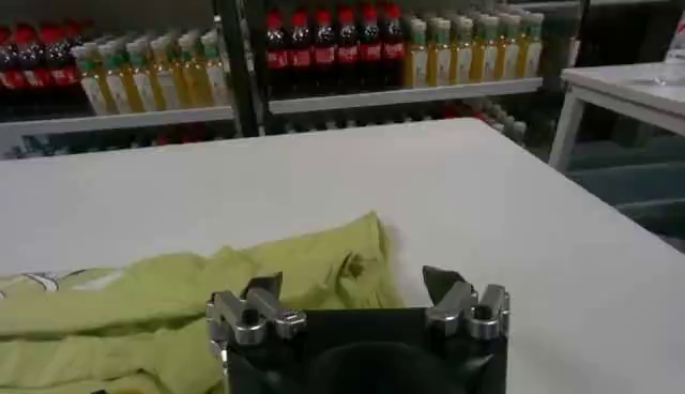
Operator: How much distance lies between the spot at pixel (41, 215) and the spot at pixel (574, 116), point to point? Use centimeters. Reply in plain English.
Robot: The direct distance between the spot at pixel (41, 215) and the spot at pixel (574, 116) works out to 121.1 centimeters.
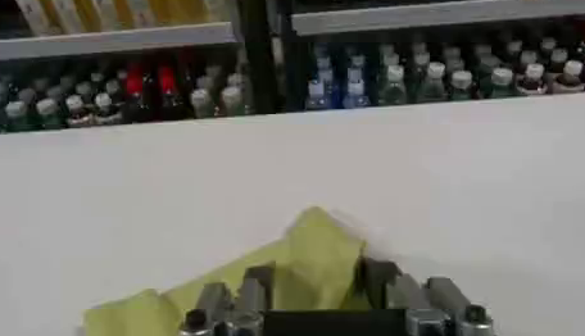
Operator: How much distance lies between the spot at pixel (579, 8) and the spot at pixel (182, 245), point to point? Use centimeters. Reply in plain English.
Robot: The direct distance between the spot at pixel (579, 8) and the spot at pixel (182, 245) works out to 83.2 centimeters.
